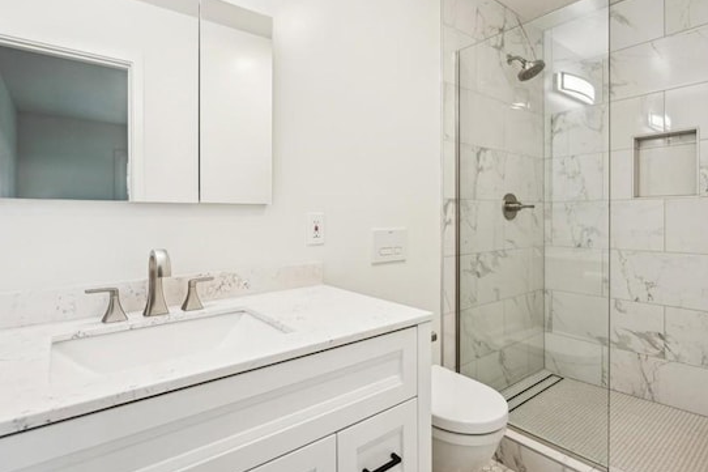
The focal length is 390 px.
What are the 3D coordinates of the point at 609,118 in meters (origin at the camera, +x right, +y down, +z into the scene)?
(1.44, -0.67, 2.26)

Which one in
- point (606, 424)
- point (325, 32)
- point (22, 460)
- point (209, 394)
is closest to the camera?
point (22, 460)

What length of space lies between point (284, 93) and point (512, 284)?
1.59 meters

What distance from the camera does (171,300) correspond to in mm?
1126

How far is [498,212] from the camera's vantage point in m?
2.10

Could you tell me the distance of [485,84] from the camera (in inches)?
79.5

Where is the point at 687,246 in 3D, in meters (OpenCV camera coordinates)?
(1.74, 0.05, 2.14)

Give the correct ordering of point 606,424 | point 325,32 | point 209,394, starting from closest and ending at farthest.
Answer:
point 209,394 → point 325,32 → point 606,424

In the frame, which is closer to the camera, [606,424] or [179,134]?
[179,134]

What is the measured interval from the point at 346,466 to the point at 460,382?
87 centimetres

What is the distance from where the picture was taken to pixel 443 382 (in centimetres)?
162

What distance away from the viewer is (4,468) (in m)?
0.51

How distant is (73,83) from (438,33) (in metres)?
1.58

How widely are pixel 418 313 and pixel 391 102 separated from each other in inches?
40.1

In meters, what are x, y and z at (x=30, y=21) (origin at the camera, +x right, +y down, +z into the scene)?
(-0.80, -0.53, 0.90)

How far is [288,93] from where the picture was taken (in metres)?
1.36

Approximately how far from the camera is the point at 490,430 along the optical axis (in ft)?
4.30

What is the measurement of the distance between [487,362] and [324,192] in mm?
1302

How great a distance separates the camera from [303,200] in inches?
56.2

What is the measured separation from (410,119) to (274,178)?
767mm

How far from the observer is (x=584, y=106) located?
204 centimetres

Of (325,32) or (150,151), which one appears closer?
(150,151)
